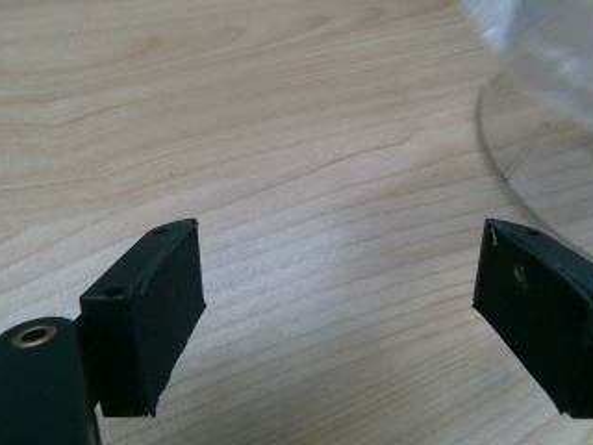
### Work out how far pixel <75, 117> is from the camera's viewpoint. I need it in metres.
Approximately 0.167 m.

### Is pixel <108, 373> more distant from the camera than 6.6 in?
No.

